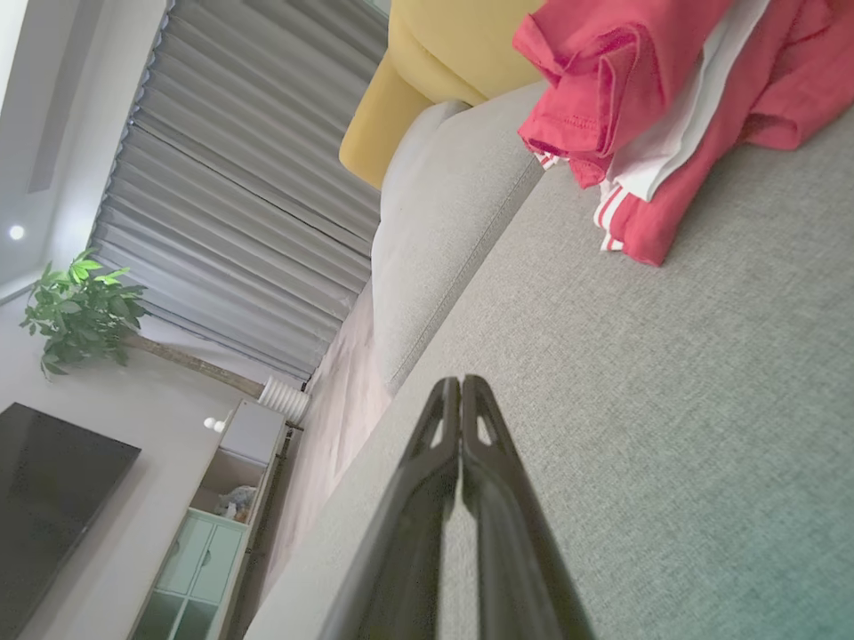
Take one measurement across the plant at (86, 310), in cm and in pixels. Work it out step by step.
Real size ≈ 79.8 cm
Edge pixels: (22, 322), (143, 300)
Size in pixels = √((143 - 22)² + (322 - 300)²) = 123 px
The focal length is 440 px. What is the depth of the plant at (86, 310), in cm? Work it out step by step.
Distance = focal length · real size / size in pixels = 440 · 79.8 / 123 = 285.5 cm
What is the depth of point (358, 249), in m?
3.715
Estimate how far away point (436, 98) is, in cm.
203.9
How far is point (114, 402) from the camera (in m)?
2.843
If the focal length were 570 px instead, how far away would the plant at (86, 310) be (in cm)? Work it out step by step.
Distance = focal length · real size / size in pixels = 570 · 79.8 / 123 = 369.8 cm
